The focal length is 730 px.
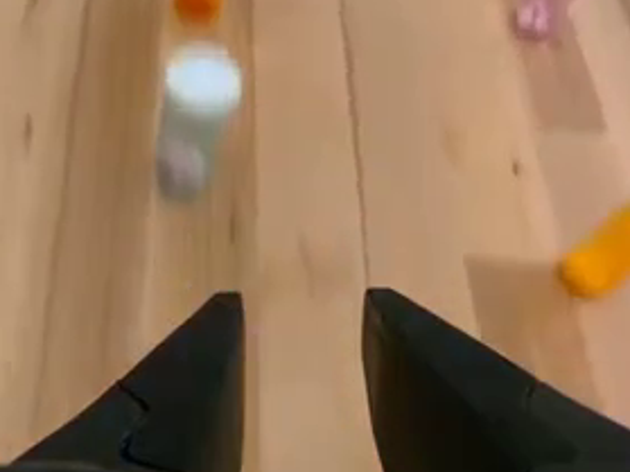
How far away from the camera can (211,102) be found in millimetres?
237

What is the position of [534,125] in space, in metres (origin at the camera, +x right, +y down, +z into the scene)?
(0.105, -0.054, 0.365)

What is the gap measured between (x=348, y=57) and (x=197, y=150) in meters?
0.120

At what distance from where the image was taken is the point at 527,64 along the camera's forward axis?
385 mm

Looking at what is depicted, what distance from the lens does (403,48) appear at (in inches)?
14.40

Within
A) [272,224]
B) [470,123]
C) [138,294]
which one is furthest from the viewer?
[470,123]

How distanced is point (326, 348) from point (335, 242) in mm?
46

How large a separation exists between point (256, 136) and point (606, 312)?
16.5cm

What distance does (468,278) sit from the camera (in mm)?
311

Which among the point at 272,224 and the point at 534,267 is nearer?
the point at 272,224

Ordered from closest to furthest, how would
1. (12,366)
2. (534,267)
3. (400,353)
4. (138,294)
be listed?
(400,353), (12,366), (138,294), (534,267)

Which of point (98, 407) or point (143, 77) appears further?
point (143, 77)

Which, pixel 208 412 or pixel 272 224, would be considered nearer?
pixel 208 412

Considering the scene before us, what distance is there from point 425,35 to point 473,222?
10.9 cm

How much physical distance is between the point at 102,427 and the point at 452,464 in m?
0.035

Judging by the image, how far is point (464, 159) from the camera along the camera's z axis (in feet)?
1.122

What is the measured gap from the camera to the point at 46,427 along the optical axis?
0.234 meters

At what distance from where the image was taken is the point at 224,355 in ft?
0.272

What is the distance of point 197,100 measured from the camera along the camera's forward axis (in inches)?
9.30

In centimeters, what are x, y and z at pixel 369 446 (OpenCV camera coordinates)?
(1.8, 7.4, 26.5)

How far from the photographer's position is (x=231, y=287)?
278 millimetres

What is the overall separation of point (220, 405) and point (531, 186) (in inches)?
11.56

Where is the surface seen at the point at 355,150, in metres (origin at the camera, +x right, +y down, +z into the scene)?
(0.017, -0.038, 0.327)
